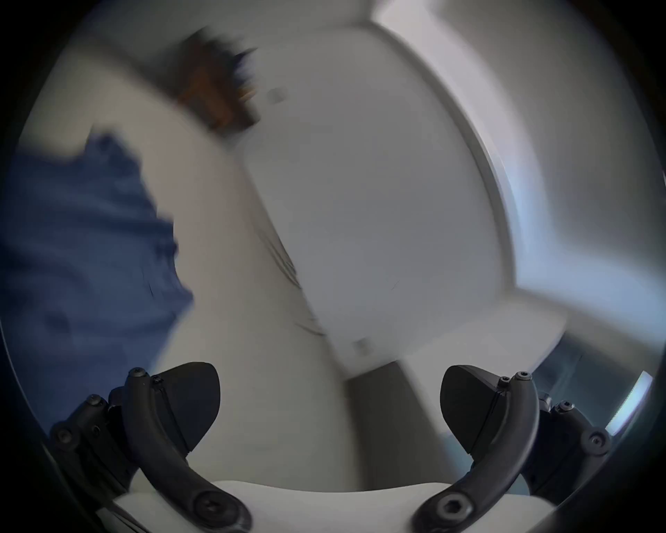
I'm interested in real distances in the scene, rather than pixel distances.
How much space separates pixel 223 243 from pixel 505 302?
240.3cm

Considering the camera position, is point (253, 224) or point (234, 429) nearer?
point (234, 429)

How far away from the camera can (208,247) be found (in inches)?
18.94

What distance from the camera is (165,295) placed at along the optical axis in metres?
0.271

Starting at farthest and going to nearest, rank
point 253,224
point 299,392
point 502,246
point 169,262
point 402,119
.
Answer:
point 502,246
point 402,119
point 253,224
point 299,392
point 169,262

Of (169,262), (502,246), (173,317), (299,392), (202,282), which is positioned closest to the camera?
(173,317)

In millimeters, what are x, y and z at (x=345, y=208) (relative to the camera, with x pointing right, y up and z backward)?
(86, 418, -1360)

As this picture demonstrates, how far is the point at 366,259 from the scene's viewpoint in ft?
4.705

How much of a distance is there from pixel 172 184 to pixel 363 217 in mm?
1195

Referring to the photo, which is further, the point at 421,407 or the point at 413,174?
the point at 413,174

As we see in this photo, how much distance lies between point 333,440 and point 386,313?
1.027m

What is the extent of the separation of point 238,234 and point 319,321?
0.992 meters

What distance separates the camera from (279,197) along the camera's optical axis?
131.9 cm

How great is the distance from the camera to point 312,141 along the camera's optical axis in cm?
125.7

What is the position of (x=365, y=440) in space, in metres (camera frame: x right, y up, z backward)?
(0.200, -1.066, -0.898)

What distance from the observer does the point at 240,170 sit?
1.031 metres

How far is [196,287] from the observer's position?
0.377m

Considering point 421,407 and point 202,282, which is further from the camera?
point 421,407

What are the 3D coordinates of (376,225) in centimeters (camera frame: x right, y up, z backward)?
(31.2, 30.8, -139.5)

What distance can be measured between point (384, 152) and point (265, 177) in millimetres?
906

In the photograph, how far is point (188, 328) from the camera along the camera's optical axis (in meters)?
0.304

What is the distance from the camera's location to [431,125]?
126.4 centimetres

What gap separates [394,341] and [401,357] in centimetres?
21.1
